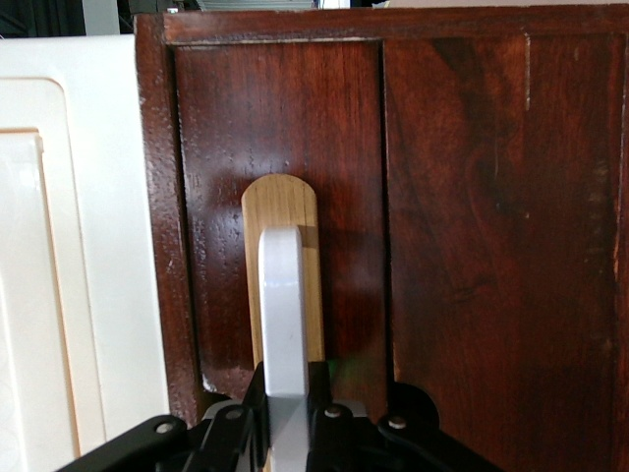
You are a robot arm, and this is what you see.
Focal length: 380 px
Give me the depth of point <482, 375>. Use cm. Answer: 16.4
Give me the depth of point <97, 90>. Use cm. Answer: 14.5
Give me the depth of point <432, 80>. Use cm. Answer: 14.6
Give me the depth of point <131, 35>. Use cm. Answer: 14.6
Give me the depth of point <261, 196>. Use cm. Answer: 14.8
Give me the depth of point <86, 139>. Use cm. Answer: 14.8
